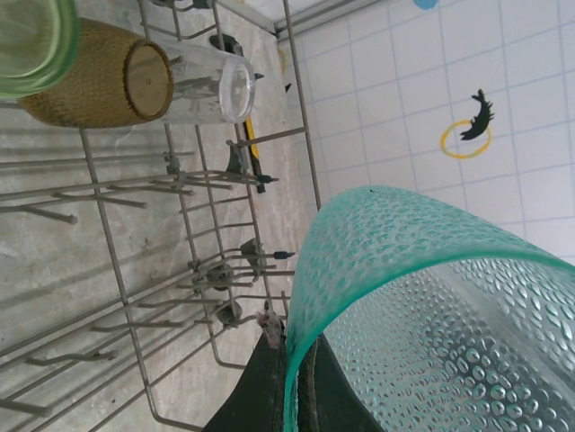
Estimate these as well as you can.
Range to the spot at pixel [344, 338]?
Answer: I'd say 13.2 cm.
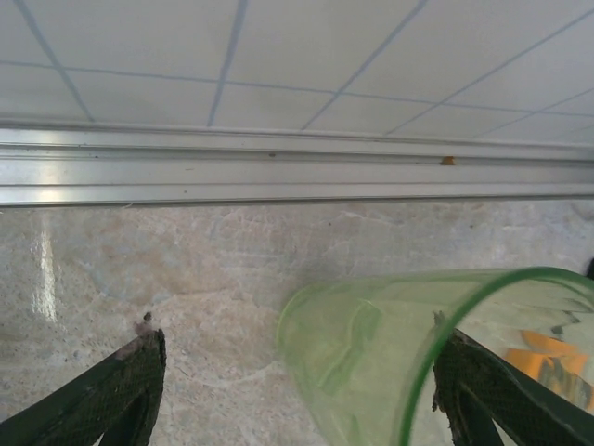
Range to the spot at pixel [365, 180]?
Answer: I'd say 27.4 cm.
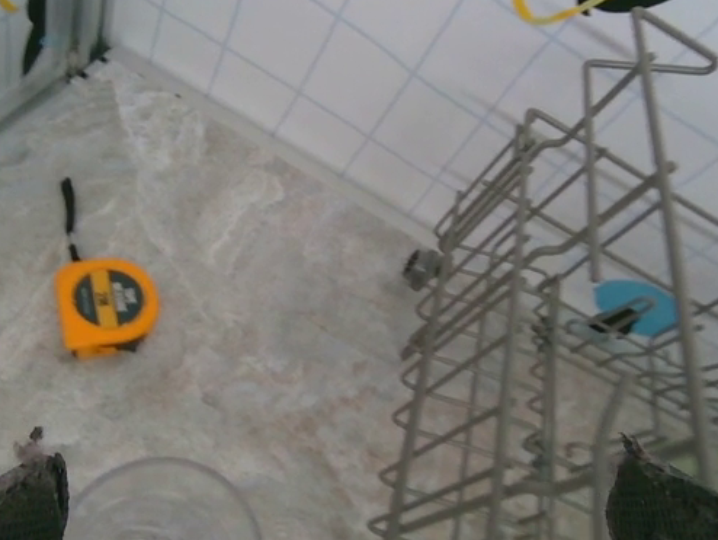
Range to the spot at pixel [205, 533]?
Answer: I'd say 30.6 cm.
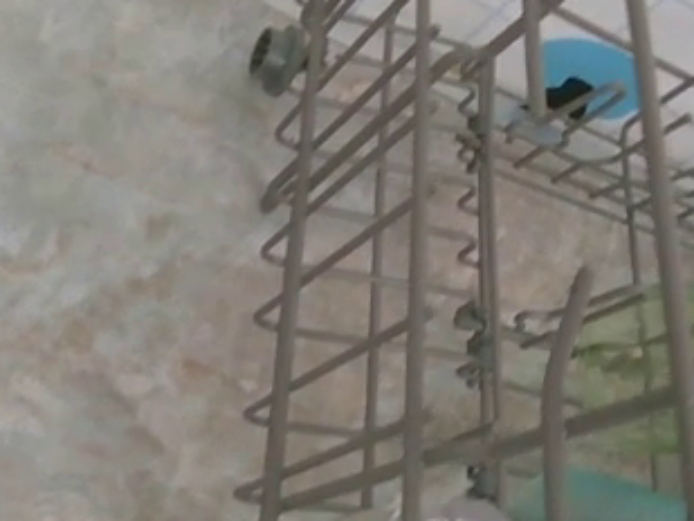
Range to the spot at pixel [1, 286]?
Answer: I'd say 34.9 cm.
